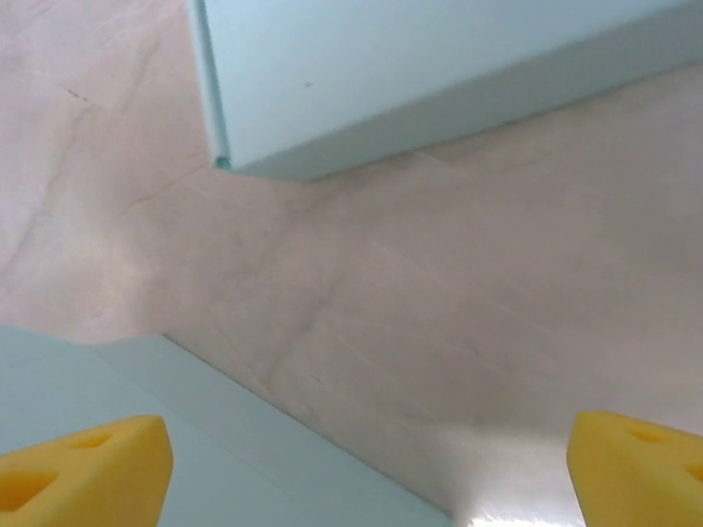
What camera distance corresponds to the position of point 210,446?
156 mm

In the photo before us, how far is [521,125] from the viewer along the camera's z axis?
14.3 cm

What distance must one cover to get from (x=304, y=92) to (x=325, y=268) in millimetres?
69

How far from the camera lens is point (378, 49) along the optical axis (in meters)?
0.119

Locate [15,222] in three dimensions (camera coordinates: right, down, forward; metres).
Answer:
(-0.200, -0.025, 0.292)

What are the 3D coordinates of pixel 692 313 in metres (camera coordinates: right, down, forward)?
(0.088, 0.013, 0.125)

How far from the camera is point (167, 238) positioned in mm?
224

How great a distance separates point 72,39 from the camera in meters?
0.252

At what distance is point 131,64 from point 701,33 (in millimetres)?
224

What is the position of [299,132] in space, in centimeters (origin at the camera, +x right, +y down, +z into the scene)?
(-1.4, -3.6, 13.3)

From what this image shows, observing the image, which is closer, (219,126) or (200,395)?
(219,126)

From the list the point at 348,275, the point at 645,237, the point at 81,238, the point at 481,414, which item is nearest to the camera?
the point at 645,237

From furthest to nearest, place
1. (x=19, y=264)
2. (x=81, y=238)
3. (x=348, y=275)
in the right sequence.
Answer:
(x=19, y=264) > (x=81, y=238) > (x=348, y=275)

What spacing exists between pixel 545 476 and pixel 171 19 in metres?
0.231

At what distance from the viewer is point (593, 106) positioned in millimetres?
133

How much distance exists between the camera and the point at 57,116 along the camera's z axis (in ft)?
0.861

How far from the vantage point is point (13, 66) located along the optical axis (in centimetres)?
28.2

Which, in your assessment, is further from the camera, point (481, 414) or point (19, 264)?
point (19, 264)

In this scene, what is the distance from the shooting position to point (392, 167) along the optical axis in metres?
0.165

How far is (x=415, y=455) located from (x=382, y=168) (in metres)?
0.099

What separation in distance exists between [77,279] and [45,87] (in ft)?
0.352

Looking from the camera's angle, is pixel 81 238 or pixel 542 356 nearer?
pixel 542 356

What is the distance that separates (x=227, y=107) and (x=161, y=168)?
0.302 ft
